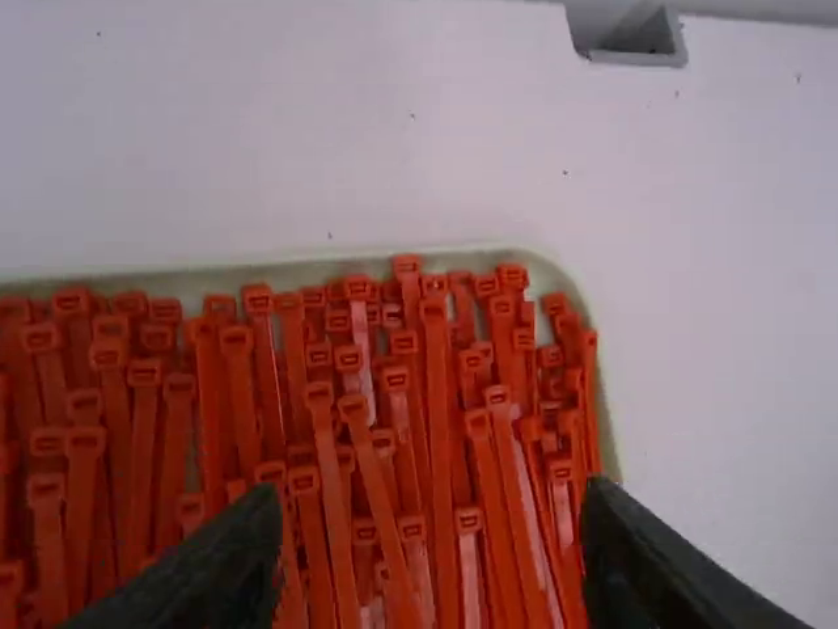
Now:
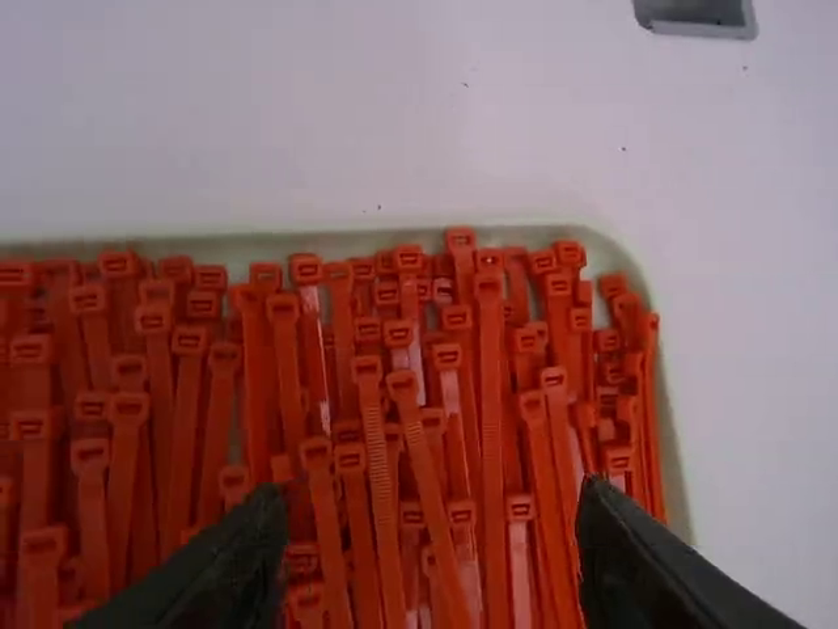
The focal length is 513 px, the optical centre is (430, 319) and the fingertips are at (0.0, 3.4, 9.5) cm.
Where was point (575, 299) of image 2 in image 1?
[518, 319]
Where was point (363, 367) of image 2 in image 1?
[315, 392]
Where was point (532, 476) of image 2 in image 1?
[479, 489]
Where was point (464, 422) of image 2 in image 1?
[413, 441]
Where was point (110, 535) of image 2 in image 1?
[68, 568]
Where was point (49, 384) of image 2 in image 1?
[3, 421]
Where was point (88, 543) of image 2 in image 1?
[46, 577]
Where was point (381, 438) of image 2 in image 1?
[334, 460]
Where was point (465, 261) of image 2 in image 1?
[412, 287]
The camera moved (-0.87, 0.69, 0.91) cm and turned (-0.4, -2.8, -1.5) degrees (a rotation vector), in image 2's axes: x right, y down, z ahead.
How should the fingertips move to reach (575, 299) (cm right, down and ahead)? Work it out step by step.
Match in image 1: (518, 319)
Lens distortion: small
Corrected for the turn = (518, 319) rotated by (0.4, 2.8, 1.5) degrees = (544, 318)
Shift in x = 544 - 575 = -31 px
Pixels from centre = 544 - 430 = 114 px
Depth = (focal length * move right - pixels from centre * move ahead) / shift = (513 * (-0.87) - 114 * 0.91) / (-31) = (-446.31 - 103.74) / (-31) = -550.05 / (-31) = 17.7 cm
Right of the camera = (x - centre x) * depth / focal length = (575 - 430) * 17.7 / 513 = 5.0 cm
Down from the camera = (y - centre y) * depth / focal length = (299 - 319) * 17.7 / 513 = -0.7 cm
From the fingertips = (right, down, depth) - fingertips = (5.0, -0.7, 17.7) - (0.0, 3.4, 9.5) = (5.0, -4.1, 8.2) cm
Is that point where the fingertips would close? no
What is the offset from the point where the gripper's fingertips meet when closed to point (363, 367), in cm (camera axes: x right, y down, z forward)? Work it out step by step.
Match in image 1: (315, 392)
Lens distortion: small
Corrected for the turn = (315, 392) rotated by (0.4, 2.8, 1.5) degrees = (339, 385)
Shift in x = 339 - 363 = -24 px
Pixels from centre = 339 - 430 = -91 px
Depth = (focal length * move right - pixels from centre * move ahead) / shift = (513 * (-0.87) - (-91) * 0.91) / (-24) = (-446.31 - (-82.81)) / (-24) = -363.5 / (-24) = 15.1 cm
Right of the camera = (x - centre x) * depth / focal length = (363 - 430) * 15.1 / 513 = -2.0 cm
Down from the camera = (y - centre y) * depth / focal length = (367 - 319) * 15.1 / 513 = 1.4 cm
From the fingertips = (right, down, depth) - fingertips = (-2.0, 1.4, 15.1) - (0.0, 3.4, 9.5) = (-2.0, -2.0, 5.6) cm
Is that point where the fingertips would close? no
